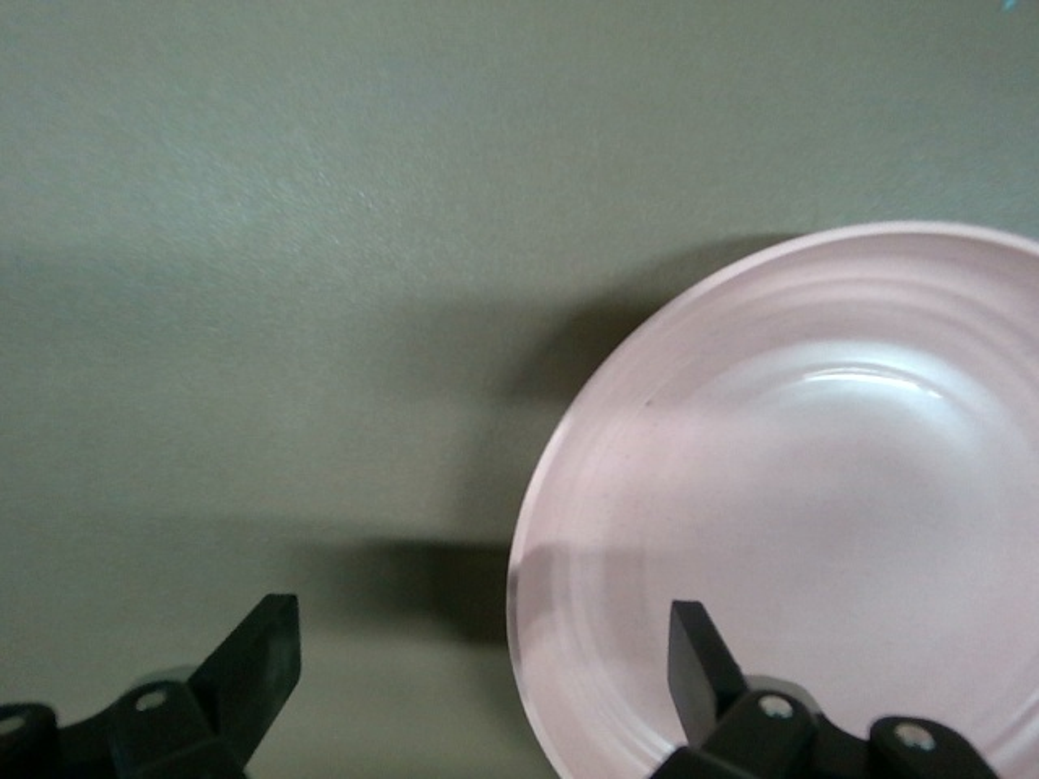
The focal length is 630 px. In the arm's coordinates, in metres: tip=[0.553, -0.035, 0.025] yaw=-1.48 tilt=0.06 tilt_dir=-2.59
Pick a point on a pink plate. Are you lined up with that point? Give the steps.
Pink plate: pixel (814, 520)
Spot straight below the gripper: (488, 586)
Error right in the image ≈ 0.099 m
Error up in the image ≈ 0.019 m
Image right, in the arm's axes = (cos(yaw), sin(yaw)) = (cos(-1.48), sin(-1.48)) = (0.091, -0.996)
Image up, in the arm's axes = (-sin(yaw), cos(yaw)) = (0.996, 0.091)
Move = error right × image right + error up × image up = 0.099 × (0.091, -0.996) + 0.019 × (0.996, 0.091) = (0.028, -0.097) m
Target = tip + move = (0.553, -0.035) + (0.028, -0.097) = (0.581, -0.132) m
Distance to move = √(0.028² + (-0.097)²) = 0.101 m
Lined up (within 0.02 m)? 0.101 ≥ 0.02, so no
